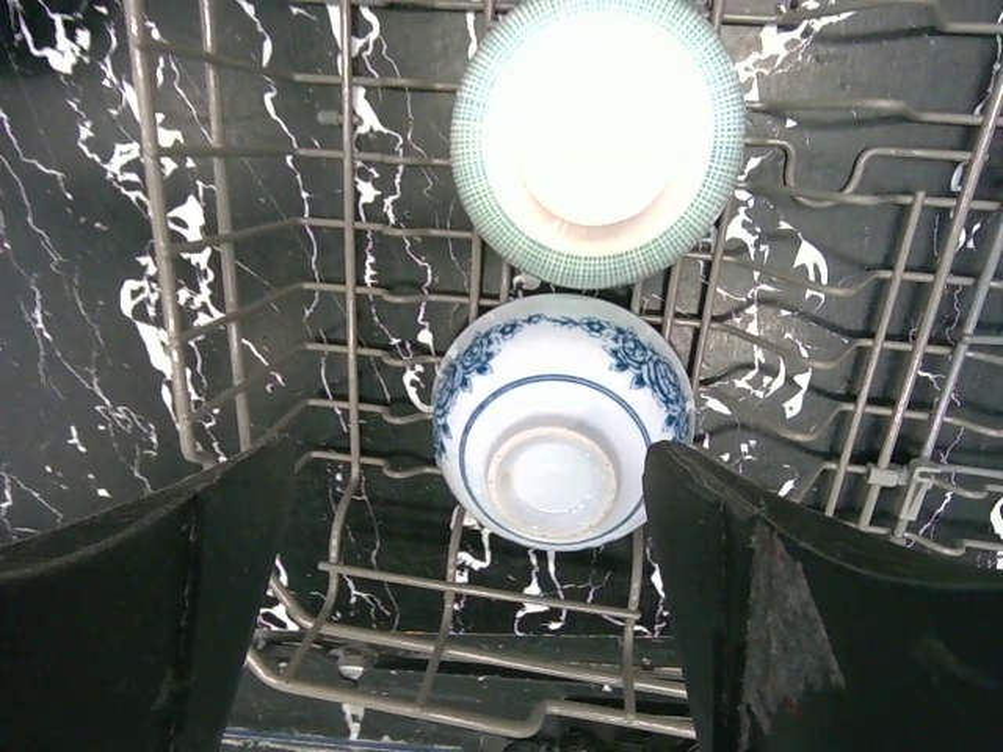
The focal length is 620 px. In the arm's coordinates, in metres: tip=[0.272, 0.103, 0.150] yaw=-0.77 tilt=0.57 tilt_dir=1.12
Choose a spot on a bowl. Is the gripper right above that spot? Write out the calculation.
Bowl: pixel (555, 390)
Going straight down, the gripper lands at: (520, 351)
Error right in the picture ≈ 0.014 m
Error up in the picture ≈ -0.012 m
Picture right, in the arm's axes = (cos(yaw), sin(yaw)) = (cos(-0.77), sin(-0.77)) = (0.718, -0.696)
Picture up, in the arm's axes = (-sin(yaw), cos(yaw)) = (0.696, 0.718)
Move = error right × picture right + error up × picture up = 0.014 × (0.718, -0.696) + (-0.012) × (0.696, 0.718) = (0.002, -0.018) m
Goal = tip + move = (0.272, 0.103) + (0.002, -0.018) = (0.274, 0.085) m
Distance to move = √(0.002² + (-0.018)²) = 0.018 m
Lined up (within 0.02 m)? 0.018 < 0.02, so yes
